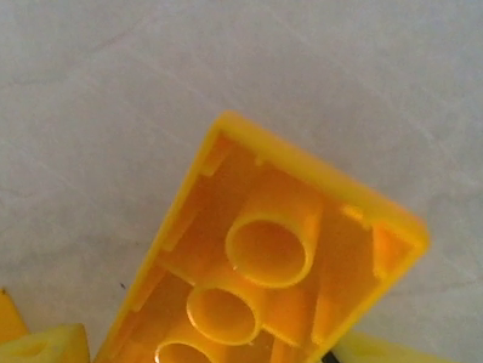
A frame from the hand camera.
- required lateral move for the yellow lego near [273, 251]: Right.
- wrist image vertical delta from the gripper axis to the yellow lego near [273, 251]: 0.028 meters up.
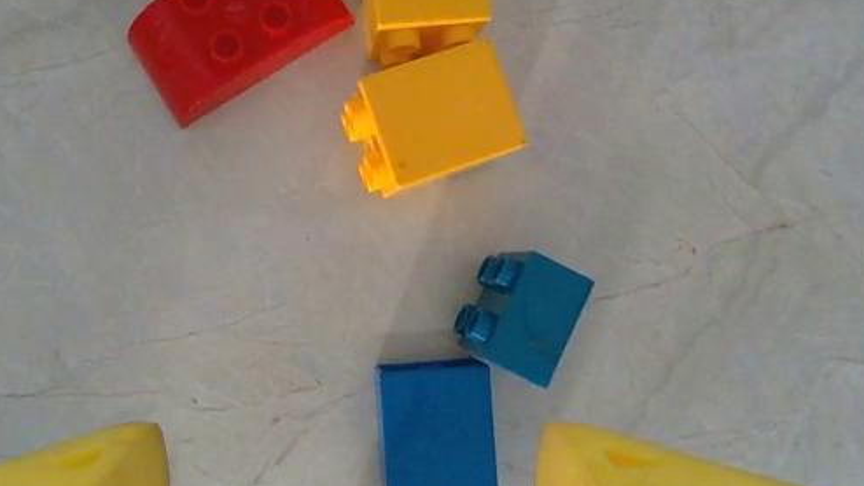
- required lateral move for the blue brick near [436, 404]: Right.
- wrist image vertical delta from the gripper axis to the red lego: 0.037 meters up.
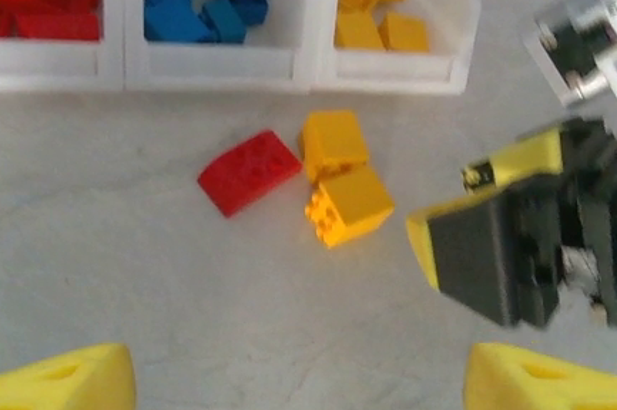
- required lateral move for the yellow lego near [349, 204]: Right.
